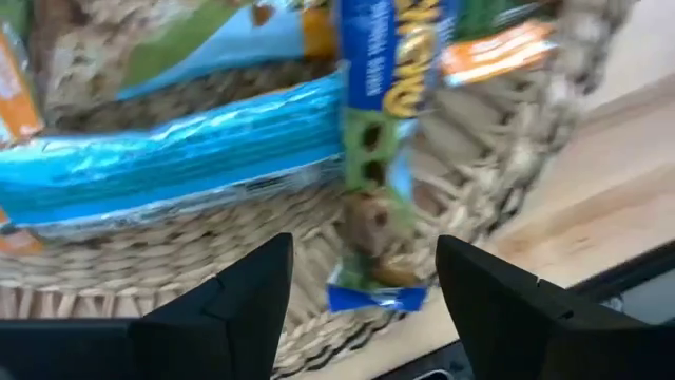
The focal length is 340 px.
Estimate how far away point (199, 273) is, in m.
0.141
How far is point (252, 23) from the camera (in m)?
0.094
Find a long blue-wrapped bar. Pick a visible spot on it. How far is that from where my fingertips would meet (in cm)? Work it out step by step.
Where the fingertips would meet: pixel (372, 252), depth ≈ 11.0 cm
Long blue-wrapped bar: pixel (170, 158), depth ≈ 10.1 cm
Ahead = object depth − fingertip depth = 10.1 − 11.0 = -0.9 cm
Right of the fingertips ≈ -6.0 cm
Down from the fingertips ≈ -2.9 cm
Distance = √(ahead² + right² + down²) = √((-0.9)² + (-6.0)² + (-2.9)²) = 6.7 cm
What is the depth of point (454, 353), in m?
0.190
